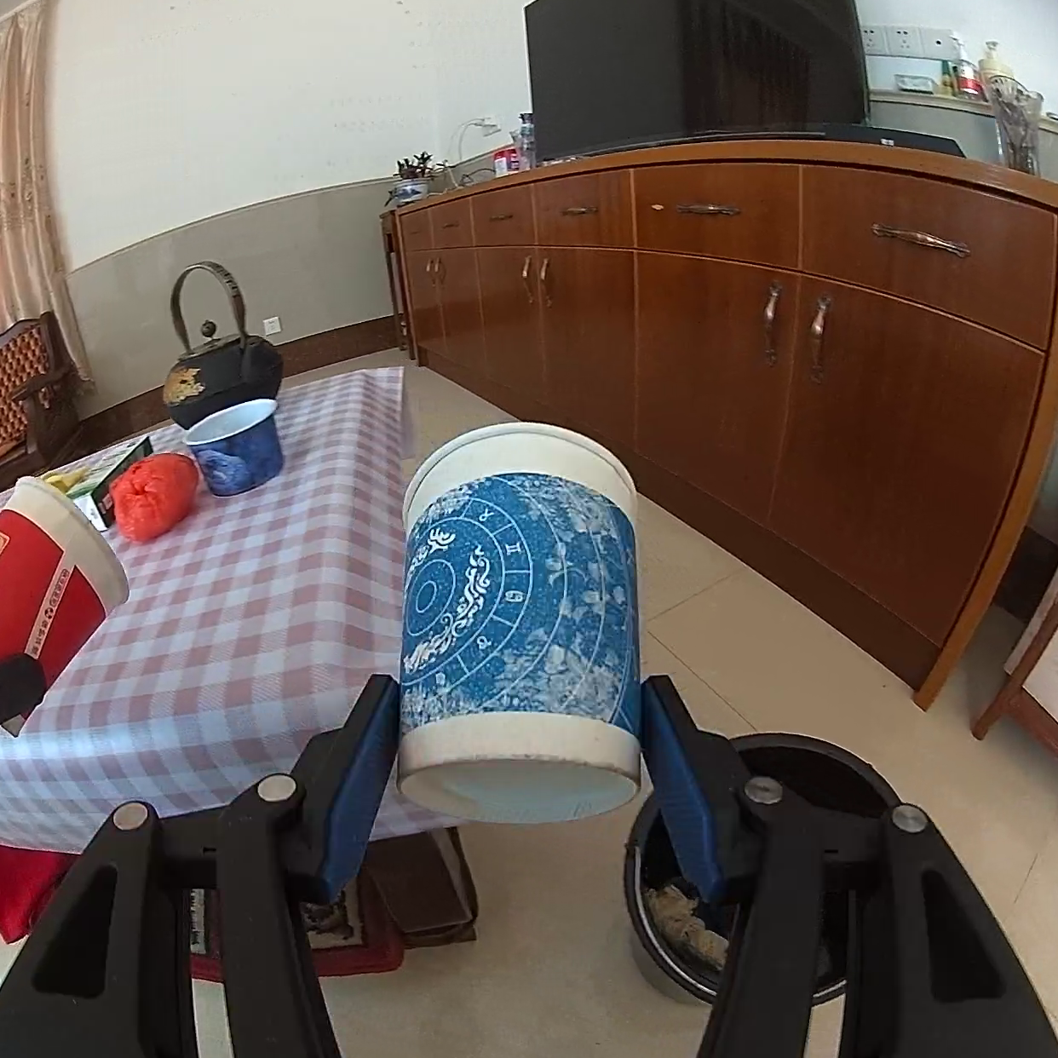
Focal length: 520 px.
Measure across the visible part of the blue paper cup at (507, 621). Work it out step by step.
True span ~ 5.3 cm
Edges: (403, 621), (639, 623)
Apparent span = sqrt((639 - 403)**2 + (623 - 621)**2) = 236 px
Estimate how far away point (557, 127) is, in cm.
122.8
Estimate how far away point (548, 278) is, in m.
1.17
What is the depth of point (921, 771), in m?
0.53
